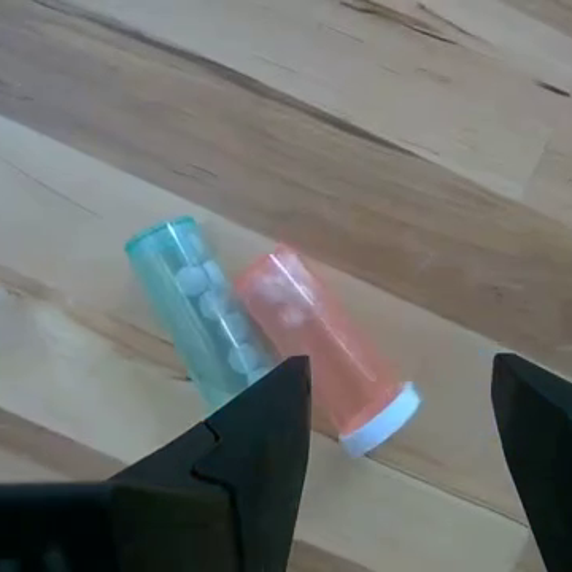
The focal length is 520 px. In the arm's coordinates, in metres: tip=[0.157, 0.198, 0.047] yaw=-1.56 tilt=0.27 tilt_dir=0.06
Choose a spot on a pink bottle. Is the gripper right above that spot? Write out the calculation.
Pink bottle: pixel (307, 331)
Going straight down, the gripper lands at: (397, 328)
Error right in the image ≈ -0.028 m
Error up in the image ≈ 0.000 m
Image right, in the arm's axes = (cos(yaw), sin(yaw)) = (cos(-1.56), sin(-1.56)) = (0.011, -1.000)
Image up, in the arm's axes = (-sin(yaw), cos(yaw)) = (1.000, 0.011)
Move = error right × image right + error up × image up = -0.028 × (0.011, -1.000) + 0.000 × (1.000, 0.011) = (0.000, 0.028) m
Target = tip + move = (0.157, 0.198) + (0.000, 0.028) = (0.157, 0.226) m
Distance to move = √(0.000² + 0.028²) = 0.028 m
Lined up (within 0.02 m)? 0.028 ≥ 0.02, so no
